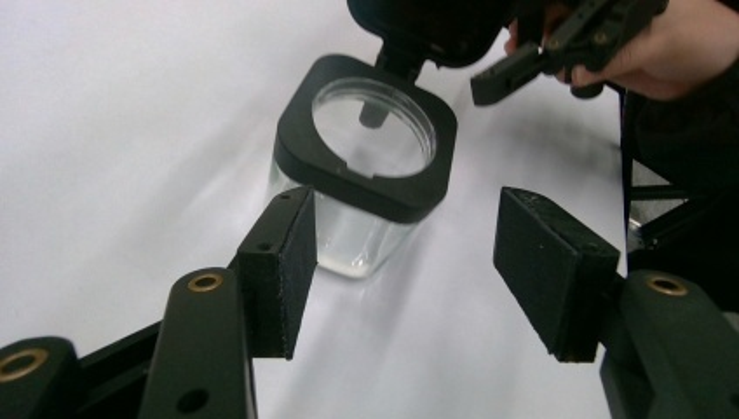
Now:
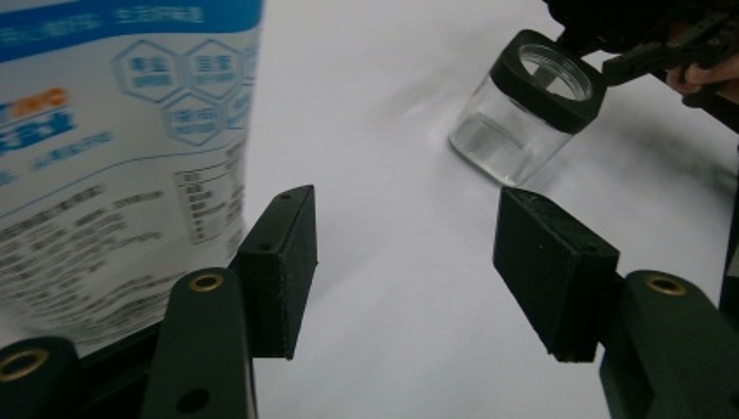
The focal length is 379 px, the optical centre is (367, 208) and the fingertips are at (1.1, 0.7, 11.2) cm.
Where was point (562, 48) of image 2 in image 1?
[385, 72]
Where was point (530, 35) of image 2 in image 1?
[332, 67]
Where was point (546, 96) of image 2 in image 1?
[363, 187]
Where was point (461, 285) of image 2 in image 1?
out of view
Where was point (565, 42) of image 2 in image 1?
[389, 61]
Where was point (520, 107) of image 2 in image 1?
[336, 200]
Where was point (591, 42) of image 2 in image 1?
[424, 55]
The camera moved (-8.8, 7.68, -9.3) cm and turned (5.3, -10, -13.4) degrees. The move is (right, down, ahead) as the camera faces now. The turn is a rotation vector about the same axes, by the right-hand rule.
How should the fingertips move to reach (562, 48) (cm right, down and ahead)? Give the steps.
In image 1: (385, 72)
Lens distortion: small
Corrected for the turn = (385, 72) rotated by (-5.3, 10, 13.4) degrees = (478, 122)
Shift in x = 478 - 562 = -84 px
Pixels from centre = 478 - 367 = 111 px
Depth = (focal length * move right - pixels from centre * move ahead) / shift = (379 * (-8.8) - 111 * (-9.3)) / (-84) = (-3335.2 - (-1032.3)) / (-84) = -2302.9 / (-84) = 27.4 cm
Right of the camera: about 14.2 cm
Down from the camera: about -11.8 cm
From the fingertips = (right, down, depth) - fingertips = (14.2, -11.8, 27.4) - (1.1, 0.7, 11.2) = (13.1, -12.5, 16.2) cm
Between the fingers? no
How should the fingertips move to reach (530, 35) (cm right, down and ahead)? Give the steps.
In image 1: (332, 67)
Lens distortion: small
Corrected for the turn = (332, 67) rotated by (-5.3, 10, 13.4) degrees = (427, 108)
Shift in x = 427 - 530 = -103 px
Pixels from centre = 427 - 367 = 60 px
Depth = (focal length * move right - pixels from centre * move ahead) / shift = (379 * (-8.8) - 60 * (-9.3)) / (-103) = (-3335.2 - (-558)) / (-103) = -2777.2 / (-103) = 27.0 cm
Right of the camera = (x - centre x) * depth / focal length = (530 - 367) * 27.0 / 379 = 11.6 cm
Down from the camera = (y - centre y) * depth / focal length = (35 - 208) * 27.0 / 379 = -12.3 cm
From the fingertips = (right, down, depth) - fingertips = (11.6, -12.3, 27.0) - (1.1, 0.7, 11.2) = (10.5, -13.0, 15.8) cm
Between the fingers? no
